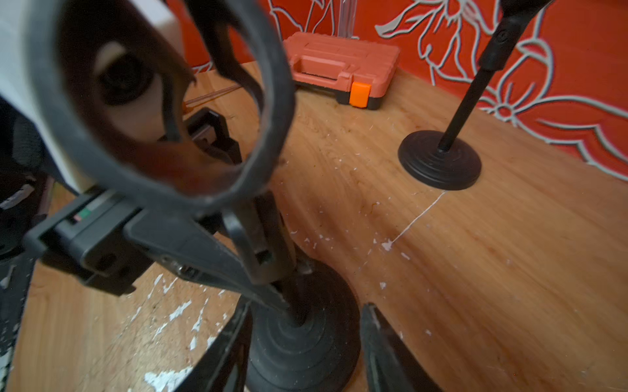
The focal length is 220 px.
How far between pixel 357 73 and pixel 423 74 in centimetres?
26.0

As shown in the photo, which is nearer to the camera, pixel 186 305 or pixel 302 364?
pixel 302 364

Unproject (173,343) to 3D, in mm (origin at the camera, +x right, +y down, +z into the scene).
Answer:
(-116, 124, 191)

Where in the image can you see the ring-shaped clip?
[169, 198]

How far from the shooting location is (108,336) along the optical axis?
0.19 meters

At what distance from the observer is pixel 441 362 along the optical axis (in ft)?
0.60

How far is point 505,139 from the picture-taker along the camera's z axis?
1.235 ft

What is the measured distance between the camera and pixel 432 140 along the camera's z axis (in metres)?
0.34

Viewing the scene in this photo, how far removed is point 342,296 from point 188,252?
153 mm

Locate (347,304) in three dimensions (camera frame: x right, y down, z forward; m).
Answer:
(0.037, 0.096, 0.200)

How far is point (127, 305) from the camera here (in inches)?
8.27

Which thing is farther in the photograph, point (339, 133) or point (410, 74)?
point (410, 74)

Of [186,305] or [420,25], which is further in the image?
[420,25]

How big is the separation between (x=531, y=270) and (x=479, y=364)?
0.12m

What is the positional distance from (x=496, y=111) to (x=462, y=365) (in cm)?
46.8

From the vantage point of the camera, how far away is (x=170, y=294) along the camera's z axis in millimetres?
217

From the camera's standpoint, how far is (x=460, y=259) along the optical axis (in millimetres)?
240

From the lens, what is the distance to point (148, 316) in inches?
8.06
